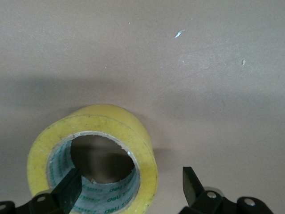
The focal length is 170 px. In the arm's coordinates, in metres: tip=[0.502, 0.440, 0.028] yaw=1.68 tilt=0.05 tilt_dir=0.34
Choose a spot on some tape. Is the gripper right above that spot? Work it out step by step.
Tape: pixel (134, 129)
Spot straight below the gripper: (132, 160)
Error right in the image ≈ 0.003 m
Error up in the image ≈ 0.047 m
Image right, in the arm's axes = (cos(yaw), sin(yaw)) = (cos(1.68), sin(1.68)) = (-0.109, 0.994)
Image up, in the arm's axes = (-sin(yaw), cos(yaw)) = (-0.994, -0.109)
Move = error right × image right + error up × image up = 0.003 × (-0.109, 0.994) + 0.047 × (-0.994, -0.109) = (-0.047, -0.002) m
Goal = tip + move = (0.502, 0.440) + (-0.047, -0.002) = (0.455, 0.438) m
Distance to move = √((-0.047)² + (-0.002)²) = 0.047 m
Lined up (within 0.02 m)? 0.047 ≥ 0.02, so no
